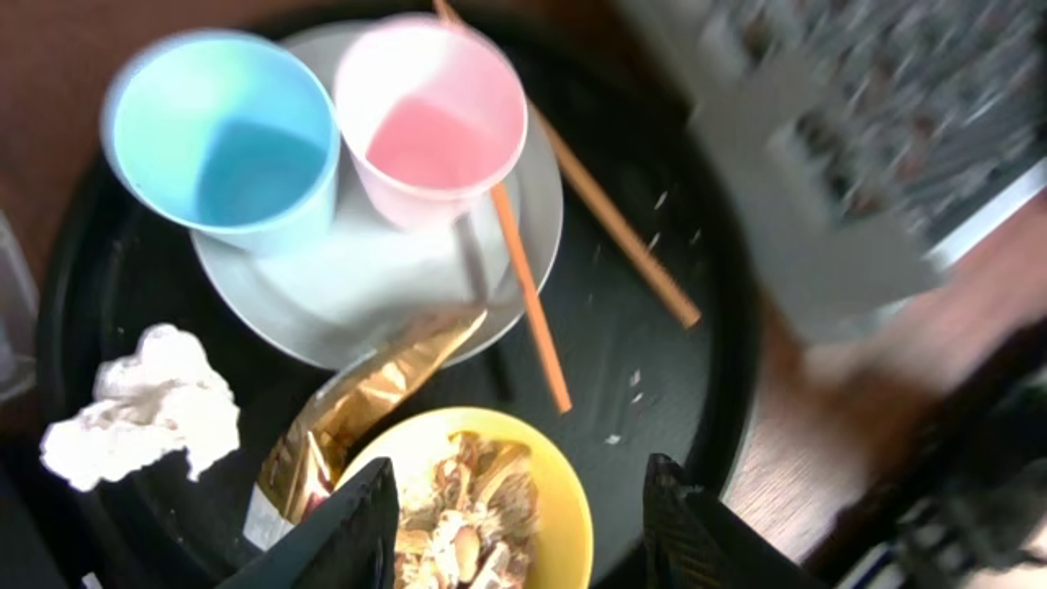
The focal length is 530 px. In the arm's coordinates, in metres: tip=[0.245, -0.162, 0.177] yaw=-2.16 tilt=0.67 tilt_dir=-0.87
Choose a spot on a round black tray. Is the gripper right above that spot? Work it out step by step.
Round black tray: pixel (125, 280)
Going straight down, the gripper lands at: (449, 427)
Gap right in the image ~ -0.156 m
Gap up in the image ~ 0.066 m
Image right, in the arm's axes = (cos(yaw), sin(yaw)) = (cos(-2.16), sin(-2.16)) = (-0.556, -0.831)
Image up, in the arm's axes = (-sin(yaw), cos(yaw)) = (0.831, -0.556)
Move = gap right * image right + gap up * image up = -0.156 * (-0.556, -0.831) + 0.066 * (0.831, -0.556) = (0.142, 0.093) m
New position = tip + move = (0.245, -0.162) + (0.142, 0.093) = (0.387, -0.069) m
Distance to move = sqrt(0.142**2 + 0.093**2) = 0.170 m
Lined up (within 0.02 m)? 0.170 >= 0.02, so no
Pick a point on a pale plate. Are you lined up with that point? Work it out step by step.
Pale plate: pixel (318, 295)
Going straight down, the gripper lands at: (449, 427)
Gap right in the image ~ -0.067 m
Gap up in the image ~ 0.065 m
Image right, in the arm's axes = (cos(yaw), sin(yaw)) = (cos(-2.16), sin(-2.16)) = (-0.556, -0.831)
Image up, in the arm's axes = (-sin(yaw), cos(yaw)) = (0.831, -0.556)
Move = gap right * image right + gap up * image up = -0.067 * (-0.556, -0.831) + 0.065 * (0.831, -0.556) = (0.091, 0.020) m
New position = tip + move = (0.245, -0.162) + (0.091, 0.020) = (0.336, -0.142) m
Distance to move = sqrt(0.091**2 + 0.020**2) = 0.093 m
Lined up (within 0.02 m)? 0.093 >= 0.02, so no
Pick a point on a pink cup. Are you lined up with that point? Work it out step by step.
Pink cup: pixel (431, 100)
Going straight down, the gripper lands at: (449, 427)
Gap right in the image ~ -0.016 m
Gap up in the image ~ 0.146 m
Image right, in the arm's axes = (cos(yaw), sin(yaw)) = (cos(-2.16), sin(-2.16)) = (-0.556, -0.831)
Image up, in the arm's axes = (-sin(yaw), cos(yaw)) = (0.831, -0.556)
Move = gap right * image right + gap up * image up = -0.016 * (-0.556, -0.831) + 0.146 * (0.831, -0.556) = (0.130, -0.068) m
New position = tip + move = (0.245, -0.162) + (0.130, -0.068) = (0.375, -0.230) m
Distance to move = sqrt(0.130**2 + (-0.068)**2) = 0.147 m
Lined up (within 0.02 m)? 0.147 >= 0.02, so no
